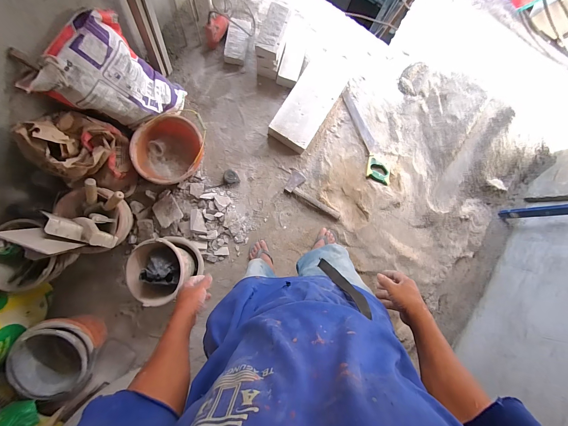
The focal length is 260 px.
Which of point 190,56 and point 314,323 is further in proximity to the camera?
point 190,56

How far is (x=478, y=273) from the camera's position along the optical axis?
56.19 inches

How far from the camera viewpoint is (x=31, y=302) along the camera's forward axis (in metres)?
1.02

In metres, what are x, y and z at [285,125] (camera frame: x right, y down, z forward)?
(0.006, -0.407, 1.198)

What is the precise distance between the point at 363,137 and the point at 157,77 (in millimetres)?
974

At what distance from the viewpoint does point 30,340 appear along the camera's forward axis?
0.94 meters

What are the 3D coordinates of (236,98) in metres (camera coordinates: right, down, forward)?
(-0.239, -0.568, 1.285)

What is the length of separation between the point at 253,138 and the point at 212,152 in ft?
0.70

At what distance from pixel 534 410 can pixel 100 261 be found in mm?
1896

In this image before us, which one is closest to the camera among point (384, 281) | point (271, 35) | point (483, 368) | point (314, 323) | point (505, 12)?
point (314, 323)

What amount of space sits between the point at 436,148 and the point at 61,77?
156.2cm

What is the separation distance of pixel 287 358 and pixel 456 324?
150.7cm

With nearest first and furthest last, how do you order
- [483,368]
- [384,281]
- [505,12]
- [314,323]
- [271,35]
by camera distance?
[314,323]
[384,281]
[271,35]
[483,368]
[505,12]

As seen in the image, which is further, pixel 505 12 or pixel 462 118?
pixel 505 12

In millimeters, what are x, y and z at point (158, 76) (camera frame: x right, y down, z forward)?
(-514, -559, 1058)

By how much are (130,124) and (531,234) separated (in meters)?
1.98

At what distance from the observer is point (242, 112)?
4.213ft

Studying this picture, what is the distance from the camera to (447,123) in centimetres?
131.5

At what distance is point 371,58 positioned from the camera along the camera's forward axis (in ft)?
4.41

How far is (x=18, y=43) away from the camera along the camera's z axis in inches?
29.03

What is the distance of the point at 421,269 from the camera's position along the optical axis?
1248 mm

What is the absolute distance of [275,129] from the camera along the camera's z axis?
118.8 cm
